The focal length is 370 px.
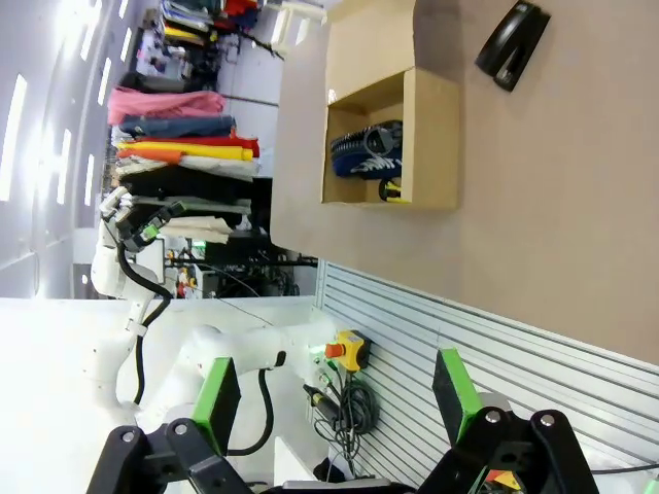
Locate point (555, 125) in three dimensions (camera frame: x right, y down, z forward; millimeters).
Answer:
(251, -142, 348)

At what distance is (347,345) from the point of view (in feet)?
2.91

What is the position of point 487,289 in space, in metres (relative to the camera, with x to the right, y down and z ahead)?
(0.197, 0.047, 0.441)

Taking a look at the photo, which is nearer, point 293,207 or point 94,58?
point 293,207

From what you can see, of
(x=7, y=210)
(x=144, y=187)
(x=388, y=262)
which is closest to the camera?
(x=388, y=262)

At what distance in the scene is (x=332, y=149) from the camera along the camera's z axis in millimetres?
592

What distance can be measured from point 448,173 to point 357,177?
220 mm

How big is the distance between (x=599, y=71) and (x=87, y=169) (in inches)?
250.94

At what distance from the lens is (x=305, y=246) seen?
0.90m

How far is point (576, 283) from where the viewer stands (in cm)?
33.3

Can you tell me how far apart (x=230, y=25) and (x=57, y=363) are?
3.98m

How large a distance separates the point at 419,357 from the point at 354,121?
1.590 feet

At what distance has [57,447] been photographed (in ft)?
4.58

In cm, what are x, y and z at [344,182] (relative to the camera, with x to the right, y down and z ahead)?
(2.5, -12.5, 66.4)

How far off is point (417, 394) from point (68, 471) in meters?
1.96

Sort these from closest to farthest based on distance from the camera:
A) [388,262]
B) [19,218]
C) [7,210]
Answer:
[388,262]
[7,210]
[19,218]

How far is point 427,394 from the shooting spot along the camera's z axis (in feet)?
2.33

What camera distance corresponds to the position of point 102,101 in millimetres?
4891

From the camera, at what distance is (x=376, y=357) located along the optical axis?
871mm

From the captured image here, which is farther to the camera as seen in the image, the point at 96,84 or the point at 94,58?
the point at 96,84

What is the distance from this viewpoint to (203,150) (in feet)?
6.02

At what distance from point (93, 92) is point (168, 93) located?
418.6cm

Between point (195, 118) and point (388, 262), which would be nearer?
point (388, 262)
